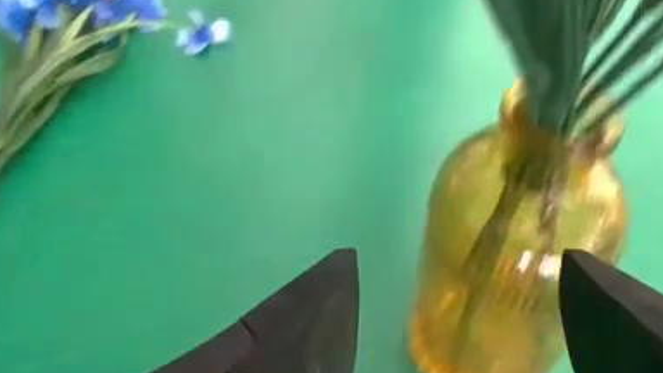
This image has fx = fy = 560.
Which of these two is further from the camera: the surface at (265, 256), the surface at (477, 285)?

Looks like the surface at (265, 256).

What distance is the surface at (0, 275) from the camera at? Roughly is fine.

Approximately 27 centimeters.

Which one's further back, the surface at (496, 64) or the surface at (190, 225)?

I'd go with the surface at (496, 64).

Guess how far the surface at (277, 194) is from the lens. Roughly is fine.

Maybe 30 centimeters.

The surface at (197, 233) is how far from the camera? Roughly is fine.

Depth: 28 centimeters.

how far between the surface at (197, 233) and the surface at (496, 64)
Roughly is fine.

Somewhere around 23 centimeters.

